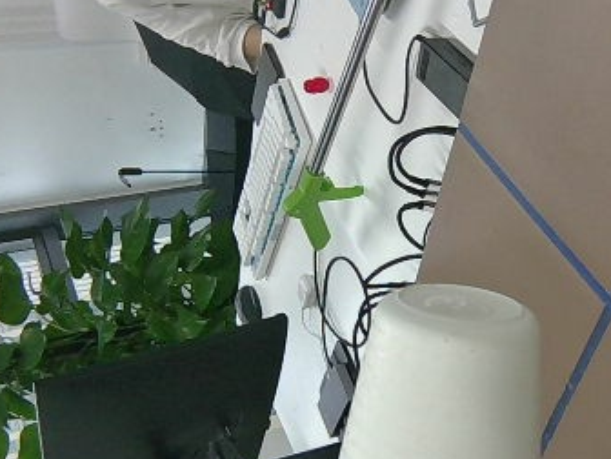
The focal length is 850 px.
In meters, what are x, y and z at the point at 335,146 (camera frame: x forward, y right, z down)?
(1.234, 0.044, -0.120)

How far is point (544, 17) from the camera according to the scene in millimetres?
628

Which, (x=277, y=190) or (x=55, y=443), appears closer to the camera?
(x=55, y=443)

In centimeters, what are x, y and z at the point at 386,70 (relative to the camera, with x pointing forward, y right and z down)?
(103.8, 9.9, -19.5)

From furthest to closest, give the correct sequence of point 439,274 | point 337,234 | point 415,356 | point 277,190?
point 277,190, point 337,234, point 439,274, point 415,356

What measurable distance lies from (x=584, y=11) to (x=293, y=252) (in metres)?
0.933

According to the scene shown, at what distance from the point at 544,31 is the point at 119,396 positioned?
27.63 inches

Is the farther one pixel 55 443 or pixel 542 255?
pixel 55 443

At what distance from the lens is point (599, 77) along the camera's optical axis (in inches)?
22.94

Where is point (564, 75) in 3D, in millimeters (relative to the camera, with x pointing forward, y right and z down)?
(617, 193, -115)

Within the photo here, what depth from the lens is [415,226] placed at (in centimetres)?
99.6

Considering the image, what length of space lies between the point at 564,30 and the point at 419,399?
1.381ft

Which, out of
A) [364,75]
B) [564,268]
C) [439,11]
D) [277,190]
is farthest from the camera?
[277,190]

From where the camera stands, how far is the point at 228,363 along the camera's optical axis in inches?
44.24

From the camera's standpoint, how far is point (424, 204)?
92.2 centimetres

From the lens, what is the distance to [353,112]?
1.149 m

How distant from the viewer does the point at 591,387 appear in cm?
64.7

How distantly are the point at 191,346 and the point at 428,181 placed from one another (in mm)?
375

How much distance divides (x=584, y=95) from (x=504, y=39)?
10.6cm

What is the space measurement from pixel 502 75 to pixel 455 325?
45.8cm

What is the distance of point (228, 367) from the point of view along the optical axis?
3.707 feet

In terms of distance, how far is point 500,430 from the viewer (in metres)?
0.273

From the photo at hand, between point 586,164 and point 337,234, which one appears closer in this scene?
point 586,164
